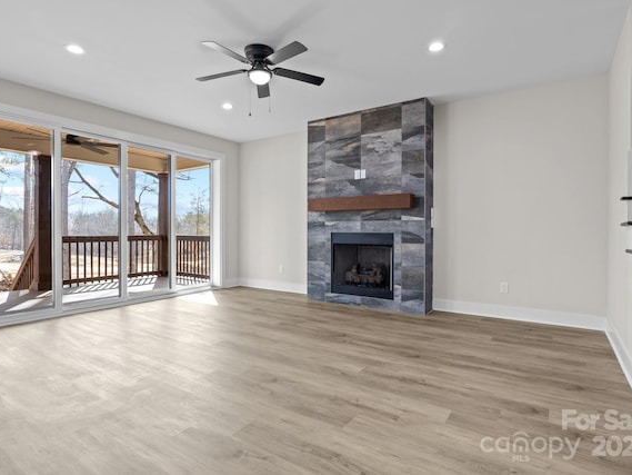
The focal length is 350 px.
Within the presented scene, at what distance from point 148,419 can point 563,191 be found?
435 cm

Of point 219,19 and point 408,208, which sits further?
point 408,208

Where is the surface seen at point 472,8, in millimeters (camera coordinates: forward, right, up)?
(2557, 1164, 1698)

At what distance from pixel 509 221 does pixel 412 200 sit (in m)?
1.14

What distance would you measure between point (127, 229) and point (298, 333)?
123 inches

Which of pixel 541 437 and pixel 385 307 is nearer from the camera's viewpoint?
pixel 541 437

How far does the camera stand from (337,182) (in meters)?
5.04

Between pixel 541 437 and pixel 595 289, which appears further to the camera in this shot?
pixel 595 289

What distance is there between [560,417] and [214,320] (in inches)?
130

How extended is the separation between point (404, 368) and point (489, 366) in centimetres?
66

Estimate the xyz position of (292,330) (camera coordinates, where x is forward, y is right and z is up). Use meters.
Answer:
(3.61, -0.24, -0.97)

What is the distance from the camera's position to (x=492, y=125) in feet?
13.7

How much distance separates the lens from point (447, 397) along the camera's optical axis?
2.13 metres

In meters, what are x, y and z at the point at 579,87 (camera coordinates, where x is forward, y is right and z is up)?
(3.68, 2.83, 1.61)

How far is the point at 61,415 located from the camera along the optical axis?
6.42 ft

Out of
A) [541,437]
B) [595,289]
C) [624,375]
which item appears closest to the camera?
[541,437]

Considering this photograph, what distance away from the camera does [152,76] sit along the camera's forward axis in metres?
3.73

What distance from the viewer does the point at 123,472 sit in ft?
4.89

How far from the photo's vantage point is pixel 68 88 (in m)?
4.04

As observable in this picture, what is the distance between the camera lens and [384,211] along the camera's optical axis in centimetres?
461

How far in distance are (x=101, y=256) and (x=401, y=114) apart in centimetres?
476

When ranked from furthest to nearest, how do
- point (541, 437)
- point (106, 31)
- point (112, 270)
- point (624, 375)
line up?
point (112, 270) → point (106, 31) → point (624, 375) → point (541, 437)

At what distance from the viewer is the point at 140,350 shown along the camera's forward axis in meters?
3.01
